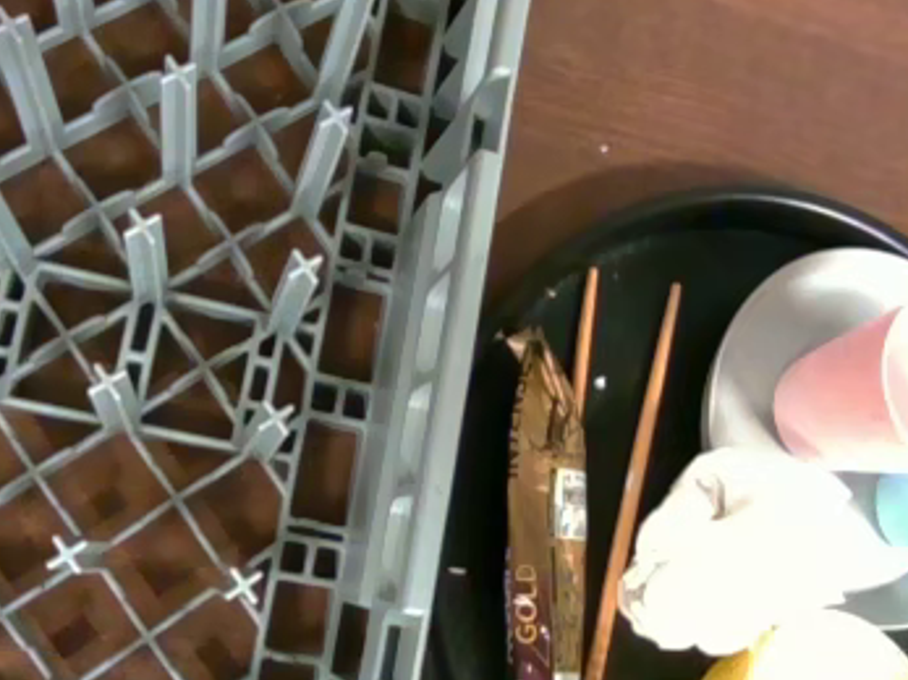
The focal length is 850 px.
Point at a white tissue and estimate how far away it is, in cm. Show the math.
Position in the image: (749, 542)
Edges: (690, 647), (803, 464)
Apparent size = sqrt((803 - 690)^2 + (647 - 464)^2) = 215 px
Real size: about 9.5 cm
Depth = focal length * real size / apparent size = 850 * 9.5 / 215 = 37.6 cm
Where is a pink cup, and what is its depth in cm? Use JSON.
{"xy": [906, 398], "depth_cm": 33.5}
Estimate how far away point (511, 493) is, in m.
0.36
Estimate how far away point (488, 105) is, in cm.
30.3
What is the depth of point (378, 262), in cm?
37.5
